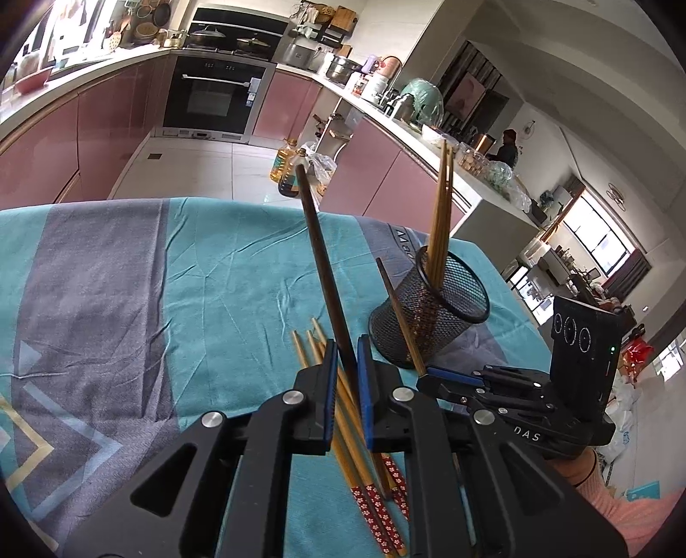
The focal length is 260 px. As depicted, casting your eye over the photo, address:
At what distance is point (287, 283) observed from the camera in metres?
0.266

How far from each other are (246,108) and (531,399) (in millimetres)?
2409

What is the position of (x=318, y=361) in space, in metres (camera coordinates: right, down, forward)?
(-0.024, 0.072, 0.222)

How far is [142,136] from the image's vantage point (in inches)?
52.22

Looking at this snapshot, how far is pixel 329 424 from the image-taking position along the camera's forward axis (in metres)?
0.072

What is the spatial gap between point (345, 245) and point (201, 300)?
0.644ft

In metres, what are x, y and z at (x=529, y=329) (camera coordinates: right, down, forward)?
(0.376, 0.105, 0.440)

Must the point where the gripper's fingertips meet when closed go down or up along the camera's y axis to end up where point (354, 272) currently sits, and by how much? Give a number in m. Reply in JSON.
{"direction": "up", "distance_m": 0.042}

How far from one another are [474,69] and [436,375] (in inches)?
156.01

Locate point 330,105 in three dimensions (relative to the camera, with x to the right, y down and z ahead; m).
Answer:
(-0.107, -1.189, 1.548)

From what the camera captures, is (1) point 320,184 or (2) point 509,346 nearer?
(2) point 509,346

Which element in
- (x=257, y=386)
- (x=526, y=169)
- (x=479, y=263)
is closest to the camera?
(x=257, y=386)

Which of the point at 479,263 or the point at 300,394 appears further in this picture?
the point at 479,263

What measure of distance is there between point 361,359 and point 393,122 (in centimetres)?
112.0

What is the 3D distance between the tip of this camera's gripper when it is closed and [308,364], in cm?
9.8

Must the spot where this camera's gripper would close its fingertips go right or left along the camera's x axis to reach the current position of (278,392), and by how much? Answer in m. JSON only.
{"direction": "left", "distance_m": 0.052}

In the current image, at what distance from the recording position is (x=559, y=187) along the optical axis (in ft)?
13.015

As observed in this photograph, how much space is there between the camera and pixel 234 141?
1955 millimetres

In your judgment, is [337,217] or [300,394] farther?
[337,217]

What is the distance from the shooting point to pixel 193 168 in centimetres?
150.2

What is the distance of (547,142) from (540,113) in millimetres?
679

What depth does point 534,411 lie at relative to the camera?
13.3 centimetres

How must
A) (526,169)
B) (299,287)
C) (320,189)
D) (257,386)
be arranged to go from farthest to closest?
(526,169) → (320,189) → (299,287) → (257,386)

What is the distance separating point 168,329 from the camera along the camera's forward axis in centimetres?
17.5

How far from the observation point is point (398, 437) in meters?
0.066

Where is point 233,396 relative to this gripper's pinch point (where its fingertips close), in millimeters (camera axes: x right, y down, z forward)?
(-83, 53, 38)

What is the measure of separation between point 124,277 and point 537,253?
5.410 m
